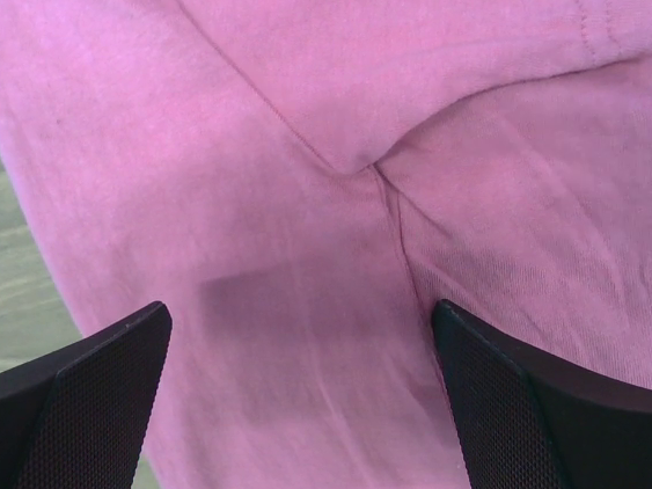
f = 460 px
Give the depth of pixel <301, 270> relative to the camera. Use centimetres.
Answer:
16.1
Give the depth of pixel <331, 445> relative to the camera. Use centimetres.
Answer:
17.1
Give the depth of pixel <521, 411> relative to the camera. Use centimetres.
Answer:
8.6
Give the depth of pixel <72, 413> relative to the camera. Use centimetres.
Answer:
8.9
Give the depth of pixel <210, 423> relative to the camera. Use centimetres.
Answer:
18.1
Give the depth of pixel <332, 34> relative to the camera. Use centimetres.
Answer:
14.4
